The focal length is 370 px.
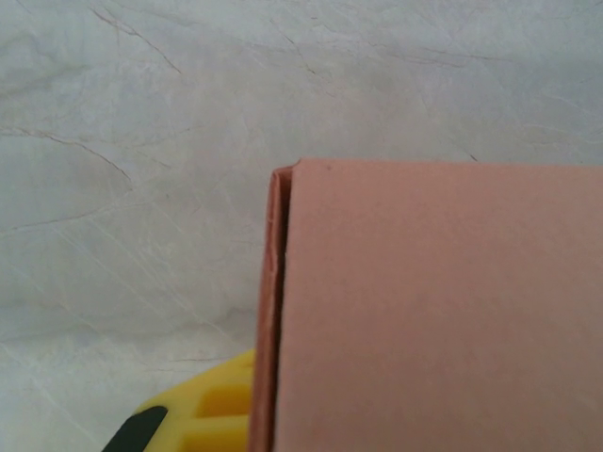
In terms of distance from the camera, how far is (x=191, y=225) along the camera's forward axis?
157mm

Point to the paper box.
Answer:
(443, 310)

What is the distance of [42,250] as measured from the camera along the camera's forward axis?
14.9 cm

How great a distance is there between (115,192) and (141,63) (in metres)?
0.062

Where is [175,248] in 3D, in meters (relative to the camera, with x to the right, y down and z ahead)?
(-0.050, 0.009, 0.155)

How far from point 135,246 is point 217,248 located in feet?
0.110

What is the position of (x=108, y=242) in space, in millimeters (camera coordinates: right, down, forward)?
(-78, 6, 152)

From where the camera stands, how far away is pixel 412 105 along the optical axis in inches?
7.06

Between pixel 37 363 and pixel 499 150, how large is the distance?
0.222m

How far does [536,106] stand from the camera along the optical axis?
0.187 m

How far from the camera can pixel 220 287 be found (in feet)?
0.503

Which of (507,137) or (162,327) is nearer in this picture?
(162,327)

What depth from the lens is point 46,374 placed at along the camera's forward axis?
140mm

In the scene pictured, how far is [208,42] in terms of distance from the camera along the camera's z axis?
0.175 m

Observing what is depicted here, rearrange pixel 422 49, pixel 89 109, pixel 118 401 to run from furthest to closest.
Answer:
pixel 422 49 → pixel 89 109 → pixel 118 401

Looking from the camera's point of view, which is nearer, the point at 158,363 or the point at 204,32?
the point at 158,363

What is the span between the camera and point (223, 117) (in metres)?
0.168
